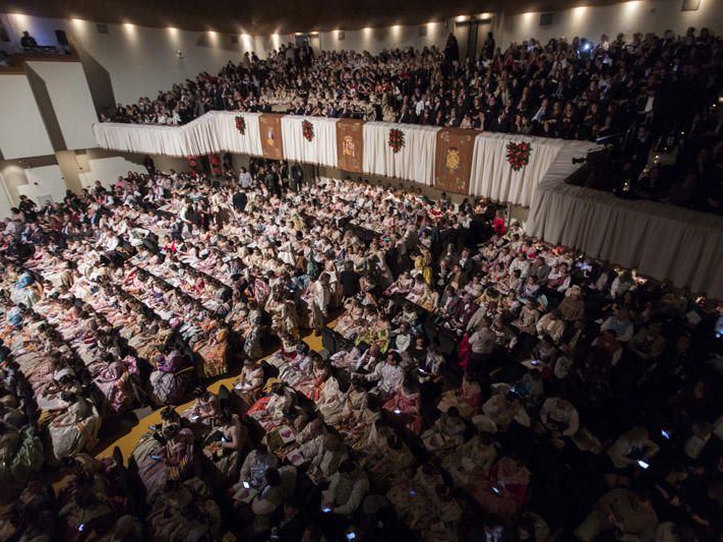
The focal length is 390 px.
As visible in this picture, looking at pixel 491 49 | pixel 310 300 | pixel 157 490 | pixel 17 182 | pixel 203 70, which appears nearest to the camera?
pixel 157 490

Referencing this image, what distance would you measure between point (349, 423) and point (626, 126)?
8234mm

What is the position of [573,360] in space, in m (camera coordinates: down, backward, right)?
(1.42, -6.15, 3.35)

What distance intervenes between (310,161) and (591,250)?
1165 centimetres

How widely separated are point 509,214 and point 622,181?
22.4 ft

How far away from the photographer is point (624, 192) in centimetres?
529

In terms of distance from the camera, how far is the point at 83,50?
1916 cm

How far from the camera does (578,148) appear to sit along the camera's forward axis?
849cm

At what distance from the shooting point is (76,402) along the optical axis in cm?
615

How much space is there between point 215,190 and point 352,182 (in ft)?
19.5

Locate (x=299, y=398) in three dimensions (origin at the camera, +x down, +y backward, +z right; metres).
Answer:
(2.12, -6.57, -1.03)

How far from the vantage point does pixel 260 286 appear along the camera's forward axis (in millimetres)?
9309

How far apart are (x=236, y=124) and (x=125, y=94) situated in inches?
347

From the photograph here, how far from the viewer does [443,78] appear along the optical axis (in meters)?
13.0

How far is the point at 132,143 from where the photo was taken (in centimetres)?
1843

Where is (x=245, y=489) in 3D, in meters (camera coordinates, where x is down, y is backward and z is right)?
(2.87, -5.17, -1.51)

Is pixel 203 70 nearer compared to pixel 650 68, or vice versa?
pixel 650 68

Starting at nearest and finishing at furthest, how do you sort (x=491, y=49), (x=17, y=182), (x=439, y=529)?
(x=439, y=529)
(x=491, y=49)
(x=17, y=182)

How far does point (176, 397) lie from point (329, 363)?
2.79 m

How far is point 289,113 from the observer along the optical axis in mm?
15357

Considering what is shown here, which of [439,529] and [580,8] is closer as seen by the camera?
[439,529]

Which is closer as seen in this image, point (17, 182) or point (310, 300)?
point (310, 300)

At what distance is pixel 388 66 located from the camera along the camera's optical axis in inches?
630
